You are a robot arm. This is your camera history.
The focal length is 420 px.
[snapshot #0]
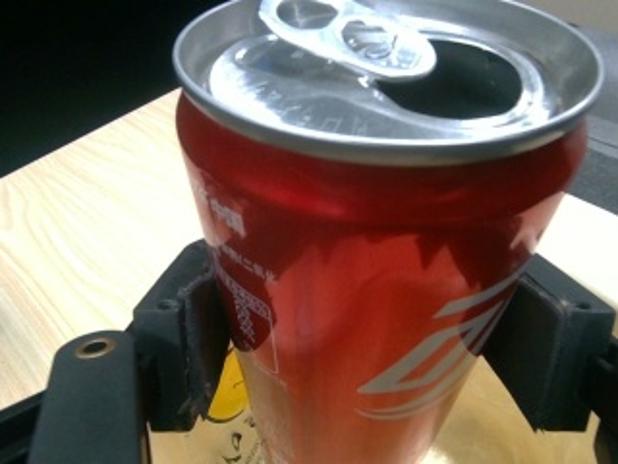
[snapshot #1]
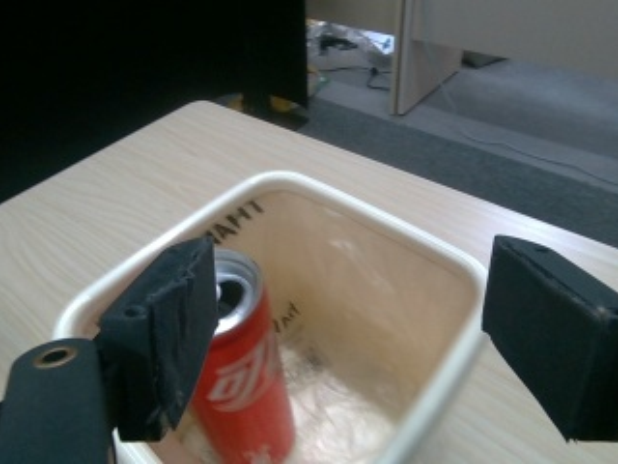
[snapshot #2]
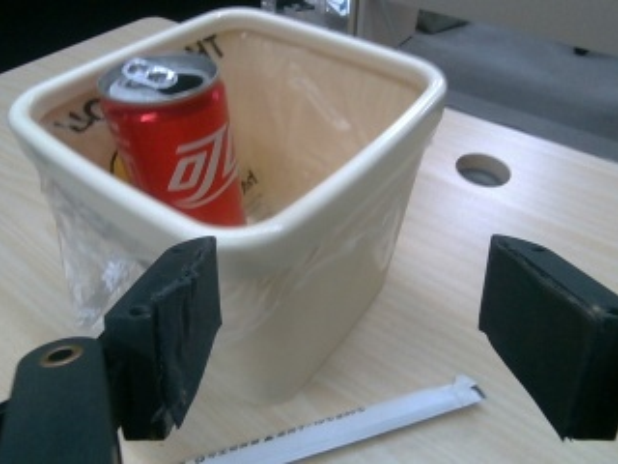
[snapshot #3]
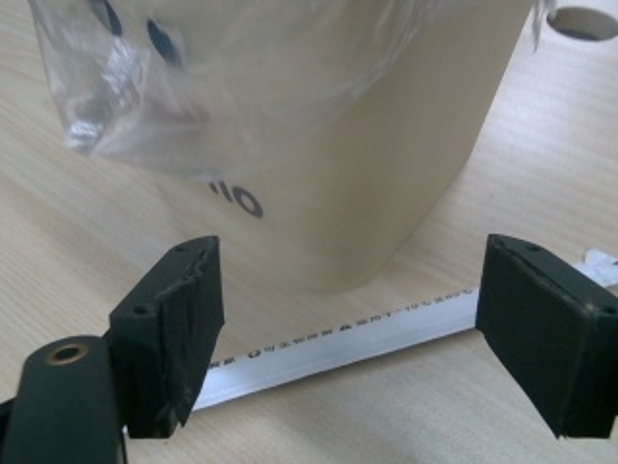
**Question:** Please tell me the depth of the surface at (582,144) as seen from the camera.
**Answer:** The depth is 23.1 cm.

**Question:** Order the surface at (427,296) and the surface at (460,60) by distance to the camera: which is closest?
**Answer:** Should be the surface at (460,60).

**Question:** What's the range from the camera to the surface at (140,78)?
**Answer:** Somewhere near 12.1 cm.

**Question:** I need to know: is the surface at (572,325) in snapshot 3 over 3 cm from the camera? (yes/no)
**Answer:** Yes

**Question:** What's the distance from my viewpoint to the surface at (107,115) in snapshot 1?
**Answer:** That's 110.6 cm.

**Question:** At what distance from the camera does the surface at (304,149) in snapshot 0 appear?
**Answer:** That's 4.7 cm.

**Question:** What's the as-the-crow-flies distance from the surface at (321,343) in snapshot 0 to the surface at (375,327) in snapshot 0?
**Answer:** About 0.9 cm apart.

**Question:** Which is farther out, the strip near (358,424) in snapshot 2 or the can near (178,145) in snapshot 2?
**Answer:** The strip is the more distant one.

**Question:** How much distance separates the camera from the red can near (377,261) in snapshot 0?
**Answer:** Depth: 5.3 cm.

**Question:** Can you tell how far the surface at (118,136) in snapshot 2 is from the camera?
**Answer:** That's 18.7 cm.

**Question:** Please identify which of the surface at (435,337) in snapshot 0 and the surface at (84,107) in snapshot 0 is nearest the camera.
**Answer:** That would be the surface at (435,337) in snapshot 0.

